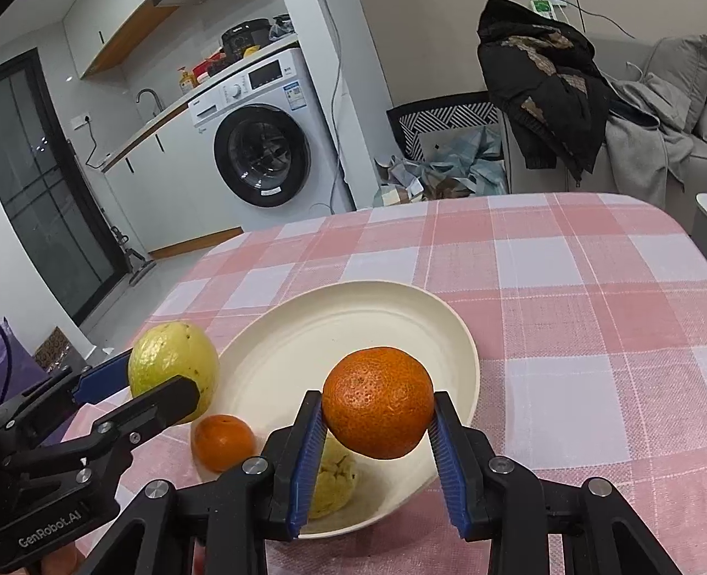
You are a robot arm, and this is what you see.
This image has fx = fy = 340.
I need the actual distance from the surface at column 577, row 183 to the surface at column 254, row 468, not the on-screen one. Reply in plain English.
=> Estimated: 108.3 cm.
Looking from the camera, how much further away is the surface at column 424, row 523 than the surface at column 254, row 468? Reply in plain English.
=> Looks like 6.8 cm.
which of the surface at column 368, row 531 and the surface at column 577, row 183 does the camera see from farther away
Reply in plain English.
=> I think the surface at column 577, row 183.
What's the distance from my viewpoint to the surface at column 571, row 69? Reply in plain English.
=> Approximately 74.4 cm.
